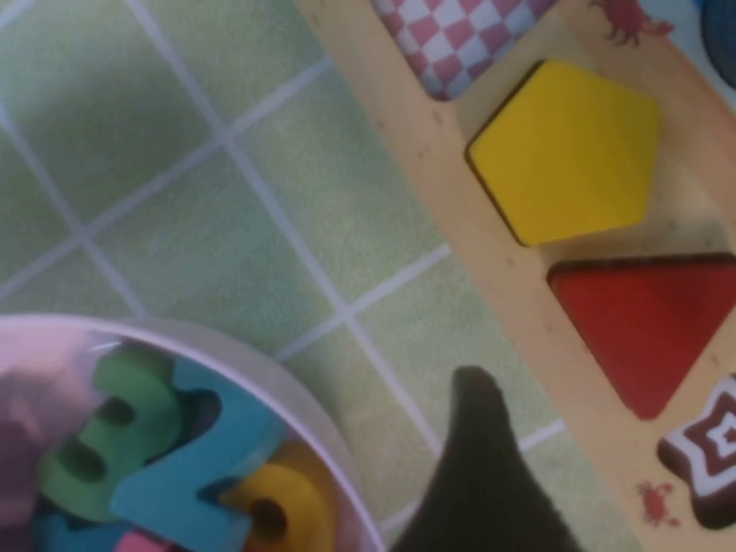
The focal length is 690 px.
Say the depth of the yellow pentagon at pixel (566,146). Roughly 14.4 cm from the viewpoint.
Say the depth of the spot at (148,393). Roughly 15.4 cm from the viewpoint.
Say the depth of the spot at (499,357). Roughly 16.1 cm from the viewpoint.
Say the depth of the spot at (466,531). Roughly 6.7 cm from the viewpoint.
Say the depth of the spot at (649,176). Roughly 14.3 cm from the viewpoint.
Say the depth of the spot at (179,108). Roughly 15.8 cm from the viewpoint.
